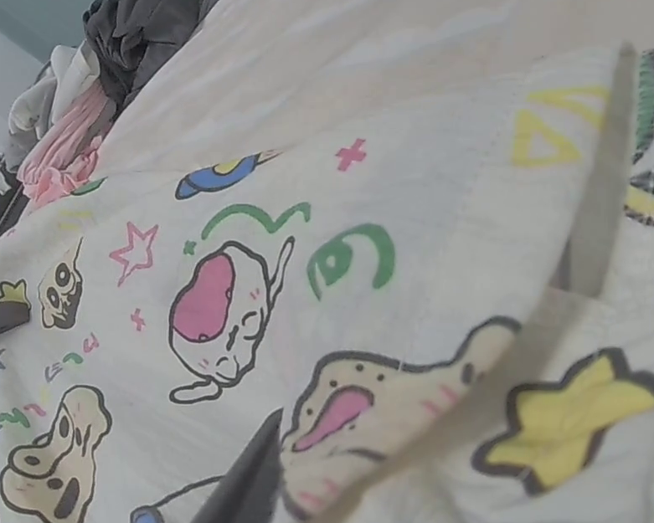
How much extra depth does the spot at pixel <234, 1> have over the spot at pixel <389, 182> (meters)? Tell me briefly. 0.396 metres.
Please determine how far apart the spot at pixel <21, 290> and the spot at pixel <314, 97> are. In meters, please. Tell me briefly. ~0.193 metres
Now determine: the spot at pixel <395, 33> or the spot at pixel <326, 66>, which is farther from the camera? Tell me briefly. That would be the spot at pixel <326, 66>.
Work out whether the spot at pixel <165, 17> or the spot at pixel <21, 290> is the more distant one. Tell me briefly. The spot at pixel <165, 17>, it's more distant.
